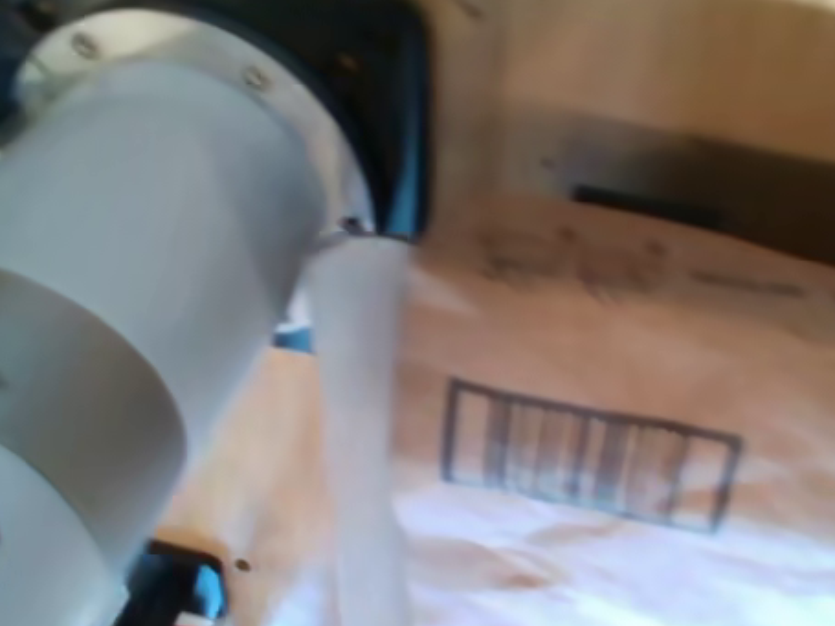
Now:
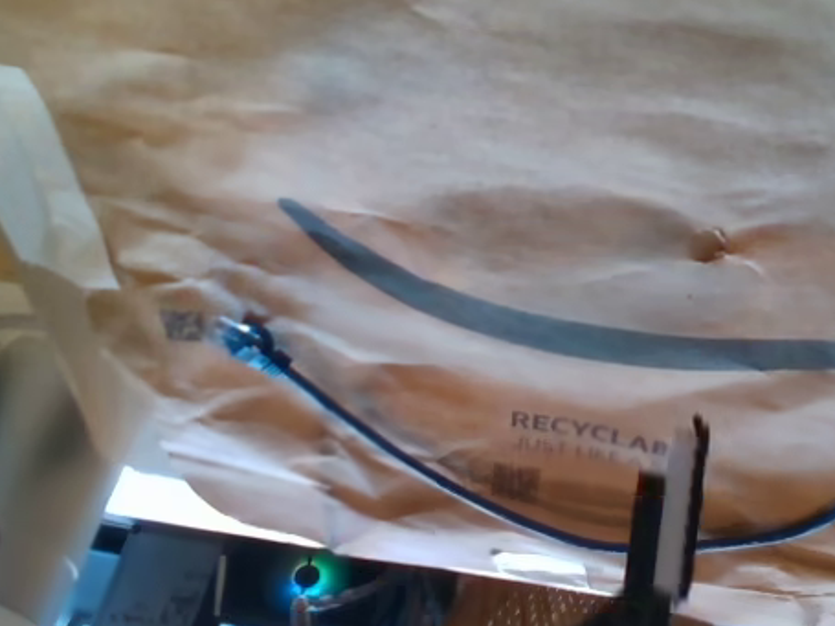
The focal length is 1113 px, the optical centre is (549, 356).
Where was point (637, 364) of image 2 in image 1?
out of view
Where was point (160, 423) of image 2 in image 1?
out of view
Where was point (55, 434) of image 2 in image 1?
out of view
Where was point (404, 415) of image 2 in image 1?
out of view
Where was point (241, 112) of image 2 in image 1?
out of view
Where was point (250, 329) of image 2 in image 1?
out of view
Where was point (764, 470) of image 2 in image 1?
out of view
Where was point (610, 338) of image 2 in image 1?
out of view
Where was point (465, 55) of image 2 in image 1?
out of view
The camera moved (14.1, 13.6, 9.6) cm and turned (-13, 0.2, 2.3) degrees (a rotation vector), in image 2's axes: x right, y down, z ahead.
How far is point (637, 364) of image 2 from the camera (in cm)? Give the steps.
Match in image 1: out of view, so can't triangulate
Depth by eye ≈ 45.7 cm
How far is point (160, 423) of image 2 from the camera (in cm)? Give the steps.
Match in image 1: out of view, so can't triangulate
Depth by eye ≈ 55.0 cm
